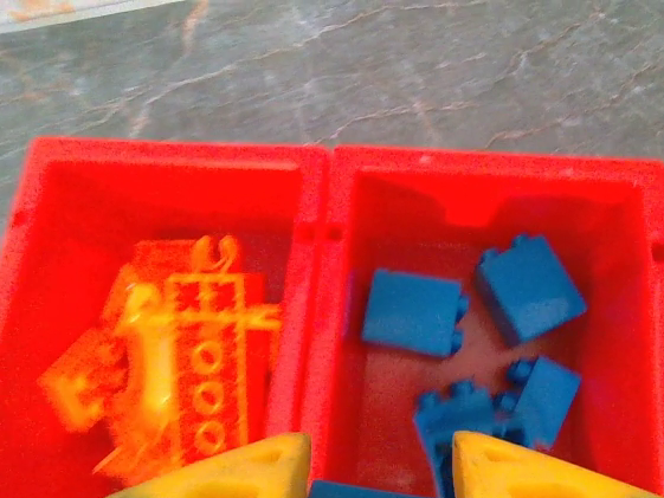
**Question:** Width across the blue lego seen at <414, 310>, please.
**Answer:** I'd estimate 1.6 inches.

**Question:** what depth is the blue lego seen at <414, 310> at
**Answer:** 7.8 inches.

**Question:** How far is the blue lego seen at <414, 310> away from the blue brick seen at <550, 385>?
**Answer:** About 2.5 inches.

